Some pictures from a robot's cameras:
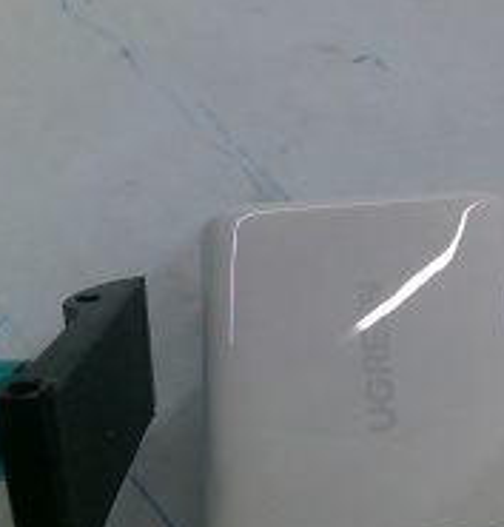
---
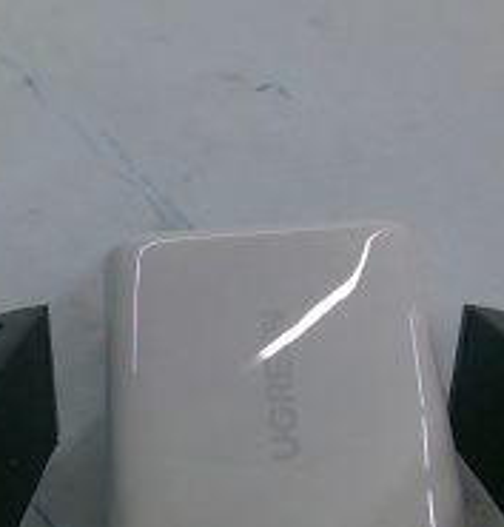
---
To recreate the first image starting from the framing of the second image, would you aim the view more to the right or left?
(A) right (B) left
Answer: B
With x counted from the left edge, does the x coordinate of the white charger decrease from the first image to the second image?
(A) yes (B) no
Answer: A
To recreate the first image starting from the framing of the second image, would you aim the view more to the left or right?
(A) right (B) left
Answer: B
